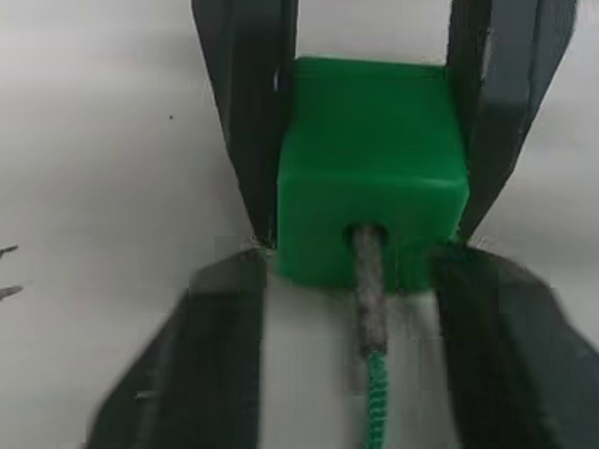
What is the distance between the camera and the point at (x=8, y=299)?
11.1 cm.
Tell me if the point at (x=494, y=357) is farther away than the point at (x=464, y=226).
No.
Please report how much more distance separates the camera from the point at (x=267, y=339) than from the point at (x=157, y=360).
3.4 cm.
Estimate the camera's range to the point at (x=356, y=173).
9.3 cm.
